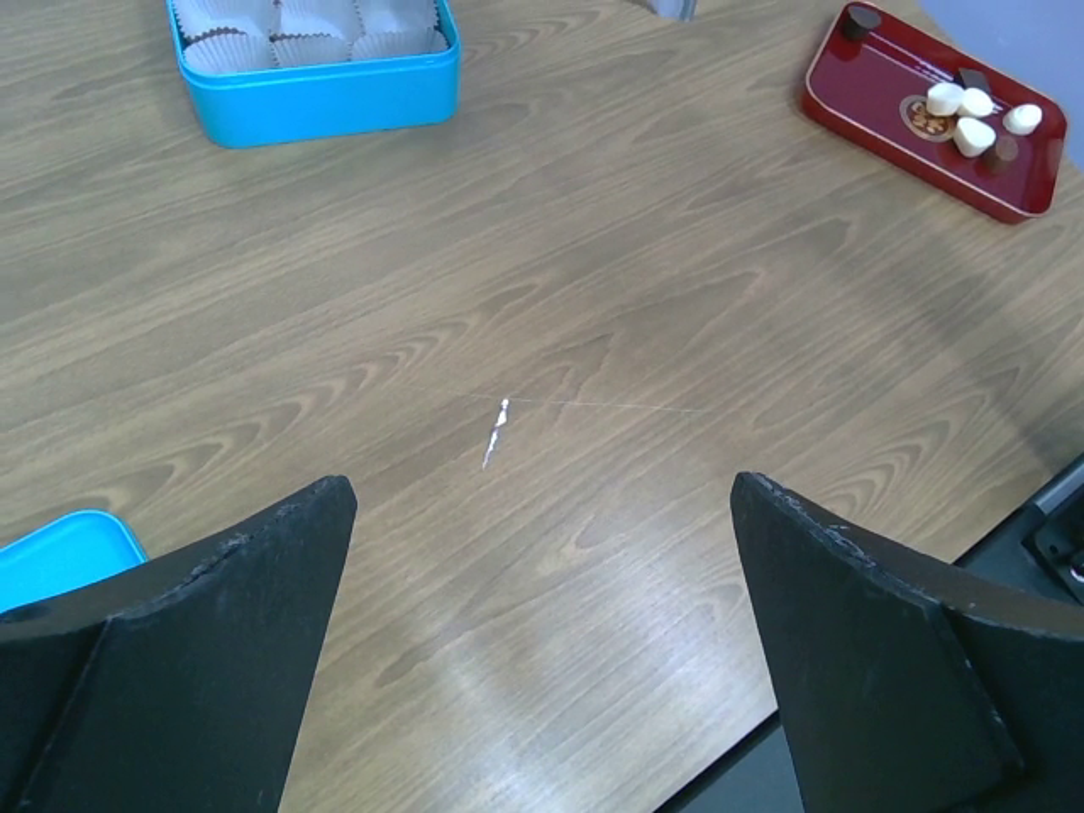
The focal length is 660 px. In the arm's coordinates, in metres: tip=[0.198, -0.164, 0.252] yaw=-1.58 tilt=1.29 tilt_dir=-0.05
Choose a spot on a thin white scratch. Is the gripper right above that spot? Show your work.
Thin white scratch: at (502, 415)
Going straight down, the gripper lands at: (472, 615)
Offset right in the image ~ 0.014 m
Offset up in the image ~ 0.123 m
Image right, in the arm's axes = (cos(yaw), sin(yaw)) = (cos(-1.58), sin(-1.58)) = (-0.009, -1.000)
Image up, in the arm's axes = (-sin(yaw), cos(yaw)) = (1.000, -0.009)
Move = offset right * image right + offset up * image up = 0.014 * (-0.009, -1.000) + 0.123 * (1.000, -0.009) = (0.123, -0.015) m
Goal = tip + move = (0.198, -0.164) + (0.123, -0.015) = (0.321, -0.179) m
Distance to move = sqrt(0.123**2 + (-0.015)**2) = 0.124 m
Lined up (within 0.02 m)? 0.124 >= 0.02, so no
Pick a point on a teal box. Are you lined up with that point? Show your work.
Teal box: at (258, 109)
Going straight down, the gripper lands at: (472, 615)
Offset right in the image ~ -0.158 m
Offset up in the image ~ 0.315 m
Image right, in the arm's axes = (cos(yaw), sin(yaw)) = (cos(-1.58), sin(-1.58)) = (-0.009, -1.000)
Image up, in the arm's axes = (-sin(yaw), cos(yaw)) = (1.000, -0.009)
Move = offset right * image right + offset up * image up = -0.158 * (-0.009, -1.000) + 0.315 * (1.000, -0.009) = (0.316, 0.155) m
Goal = tip + move = (0.198, -0.164) + (0.316, 0.155) = (0.514, -0.009) m
Distance to move = sqrt(0.316**2 + 0.155**2) = 0.352 m
Lined up (within 0.02 m)? 0.352 >= 0.02, so no
